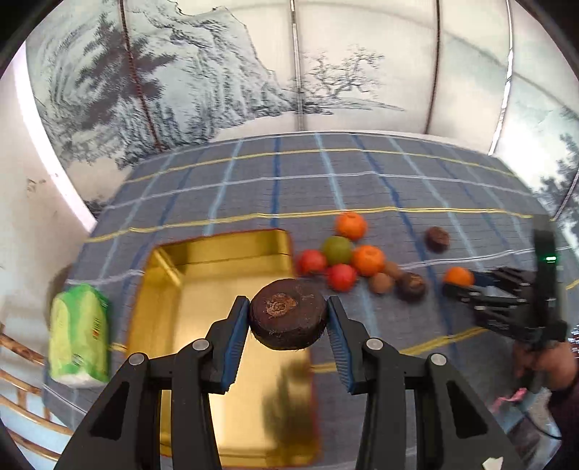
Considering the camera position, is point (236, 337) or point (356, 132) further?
point (356, 132)

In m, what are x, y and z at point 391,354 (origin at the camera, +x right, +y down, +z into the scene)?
(0.039, 0.041, 0.070)

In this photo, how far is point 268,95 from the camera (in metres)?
0.583

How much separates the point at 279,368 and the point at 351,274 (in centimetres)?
12.6

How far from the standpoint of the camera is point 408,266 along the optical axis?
0.864ft

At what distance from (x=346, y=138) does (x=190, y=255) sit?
48.2cm

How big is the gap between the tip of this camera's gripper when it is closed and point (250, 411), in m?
0.137

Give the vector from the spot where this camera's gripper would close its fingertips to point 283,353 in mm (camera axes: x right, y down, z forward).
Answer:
(-5, 75, 80)

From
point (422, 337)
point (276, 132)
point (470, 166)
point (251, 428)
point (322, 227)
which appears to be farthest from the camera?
point (276, 132)

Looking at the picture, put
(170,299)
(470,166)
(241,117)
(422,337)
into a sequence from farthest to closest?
(241,117), (470,166), (170,299), (422,337)

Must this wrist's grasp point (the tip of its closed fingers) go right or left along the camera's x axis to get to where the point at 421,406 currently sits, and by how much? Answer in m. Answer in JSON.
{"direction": "right", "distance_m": 0.046}

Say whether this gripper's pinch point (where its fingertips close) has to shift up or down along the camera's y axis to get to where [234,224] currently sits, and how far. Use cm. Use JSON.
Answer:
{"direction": "up", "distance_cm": 6.8}

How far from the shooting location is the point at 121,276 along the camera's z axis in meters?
0.279

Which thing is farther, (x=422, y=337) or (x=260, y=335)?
(x=422, y=337)

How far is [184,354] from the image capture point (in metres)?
0.068

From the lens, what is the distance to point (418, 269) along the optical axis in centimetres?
25.9

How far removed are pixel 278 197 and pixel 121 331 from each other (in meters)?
0.314

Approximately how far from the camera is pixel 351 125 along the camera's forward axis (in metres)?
0.673

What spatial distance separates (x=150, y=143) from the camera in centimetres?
60.5

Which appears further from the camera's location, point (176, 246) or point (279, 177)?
point (279, 177)

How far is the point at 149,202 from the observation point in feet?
1.329

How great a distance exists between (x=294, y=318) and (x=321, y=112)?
731 millimetres

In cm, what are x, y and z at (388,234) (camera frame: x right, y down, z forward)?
(14.5, -1.7, 30.2)

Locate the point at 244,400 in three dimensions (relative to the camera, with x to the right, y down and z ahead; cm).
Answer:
(-4.3, 15.2, 17.9)

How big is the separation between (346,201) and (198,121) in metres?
0.566

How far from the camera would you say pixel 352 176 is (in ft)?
1.327

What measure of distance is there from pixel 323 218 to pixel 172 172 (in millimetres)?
402
